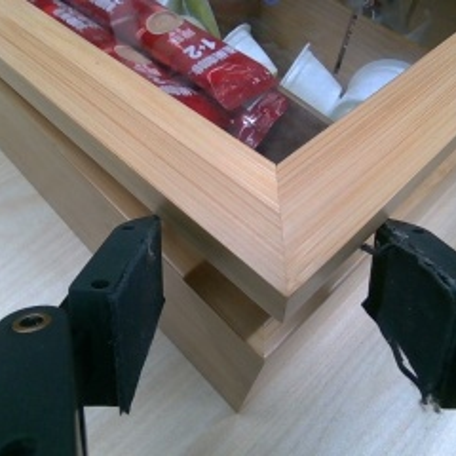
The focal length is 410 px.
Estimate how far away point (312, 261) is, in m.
0.079
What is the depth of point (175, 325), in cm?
14.8
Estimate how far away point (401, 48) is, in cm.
19.0
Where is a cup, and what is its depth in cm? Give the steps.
Pixel: (310, 82)
Opposite edges: (292, 64), (340, 95)
Size in pixels = sqrt((340 - 292)^2 + (95 - 64)^2) = 57 px
Real size ≈ 2.9 cm
Distance = focal length * real size / size in pixels = 410 * 2.9 / 57 = 20.9 cm
